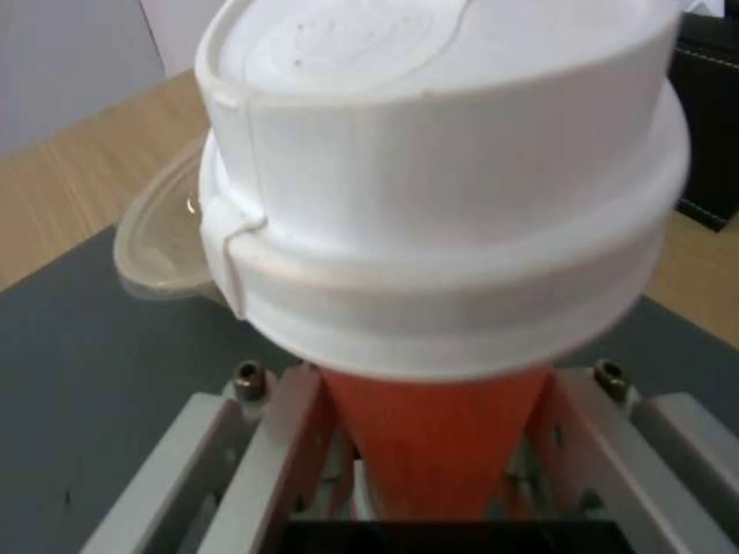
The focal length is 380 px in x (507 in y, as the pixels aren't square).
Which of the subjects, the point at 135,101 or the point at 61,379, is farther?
the point at 135,101

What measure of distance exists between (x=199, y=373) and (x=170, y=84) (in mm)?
445

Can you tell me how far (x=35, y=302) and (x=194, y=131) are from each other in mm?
219

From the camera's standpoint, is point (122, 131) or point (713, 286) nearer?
point (713, 286)

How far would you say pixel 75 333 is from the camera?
0.292m

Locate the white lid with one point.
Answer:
(431,176)

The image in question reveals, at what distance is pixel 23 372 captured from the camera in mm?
278

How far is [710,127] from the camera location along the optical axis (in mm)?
261

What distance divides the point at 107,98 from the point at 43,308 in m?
0.748

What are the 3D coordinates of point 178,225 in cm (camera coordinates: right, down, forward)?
(-14.2, -3.0, 27.2)

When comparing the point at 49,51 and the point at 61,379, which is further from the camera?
the point at 49,51

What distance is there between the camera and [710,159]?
26.8 centimetres

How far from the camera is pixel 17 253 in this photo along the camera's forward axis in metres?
0.369

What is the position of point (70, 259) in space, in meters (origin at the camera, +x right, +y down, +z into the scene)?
(-0.280, -0.014, 0.344)

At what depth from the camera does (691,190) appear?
0.924ft

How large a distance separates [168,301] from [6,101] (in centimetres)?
81.0

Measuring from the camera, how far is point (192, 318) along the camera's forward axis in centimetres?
28.3

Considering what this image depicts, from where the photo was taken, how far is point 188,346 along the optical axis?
0.269m
